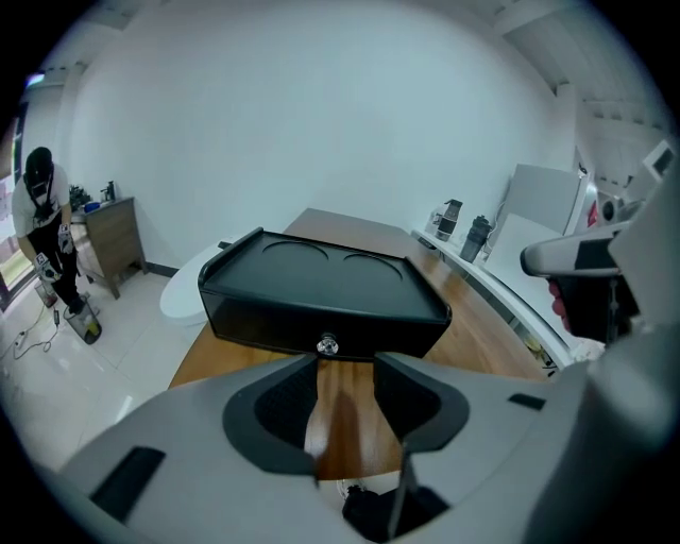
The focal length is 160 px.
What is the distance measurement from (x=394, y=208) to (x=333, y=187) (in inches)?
14.77

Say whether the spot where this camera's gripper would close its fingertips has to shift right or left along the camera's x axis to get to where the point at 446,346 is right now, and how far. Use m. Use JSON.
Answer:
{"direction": "right", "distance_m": 0.145}

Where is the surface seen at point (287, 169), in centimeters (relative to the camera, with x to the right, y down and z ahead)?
(-30.0, -56.8, 75.4)

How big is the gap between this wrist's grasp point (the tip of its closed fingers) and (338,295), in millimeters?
47

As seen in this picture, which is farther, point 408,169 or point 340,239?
point 408,169

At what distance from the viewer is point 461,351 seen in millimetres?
197

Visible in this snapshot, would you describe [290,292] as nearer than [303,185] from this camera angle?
Yes

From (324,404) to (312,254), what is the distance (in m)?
0.162

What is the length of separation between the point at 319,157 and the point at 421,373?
0.955 metres

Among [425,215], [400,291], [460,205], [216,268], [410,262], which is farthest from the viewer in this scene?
[425,215]

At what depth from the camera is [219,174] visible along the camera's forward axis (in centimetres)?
72.1

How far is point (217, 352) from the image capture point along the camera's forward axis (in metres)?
0.128

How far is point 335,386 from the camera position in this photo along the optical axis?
13.5 centimetres

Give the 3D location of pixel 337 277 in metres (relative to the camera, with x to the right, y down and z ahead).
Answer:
(-0.006, 0.004, 0.165)

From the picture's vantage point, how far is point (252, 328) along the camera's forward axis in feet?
0.425

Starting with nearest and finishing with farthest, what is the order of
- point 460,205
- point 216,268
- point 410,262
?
1. point 216,268
2. point 410,262
3. point 460,205

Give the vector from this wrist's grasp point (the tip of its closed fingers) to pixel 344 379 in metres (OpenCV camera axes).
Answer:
(-0.006, 0.051, 0.032)

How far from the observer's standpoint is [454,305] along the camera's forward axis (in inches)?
12.05

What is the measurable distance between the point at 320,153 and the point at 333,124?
0.168m

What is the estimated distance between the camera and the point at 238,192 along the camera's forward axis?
79.1 cm

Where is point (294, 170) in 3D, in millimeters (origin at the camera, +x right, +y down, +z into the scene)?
(-259, -560, 759)

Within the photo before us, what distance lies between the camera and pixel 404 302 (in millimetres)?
154

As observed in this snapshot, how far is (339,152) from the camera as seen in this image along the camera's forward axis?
0.723 m

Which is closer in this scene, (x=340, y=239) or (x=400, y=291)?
(x=400, y=291)

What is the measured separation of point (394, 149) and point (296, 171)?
541 millimetres

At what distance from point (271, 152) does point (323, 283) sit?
93.4 centimetres

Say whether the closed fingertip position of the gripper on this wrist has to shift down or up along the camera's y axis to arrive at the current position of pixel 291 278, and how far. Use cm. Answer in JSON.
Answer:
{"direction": "up", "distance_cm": 4.9}
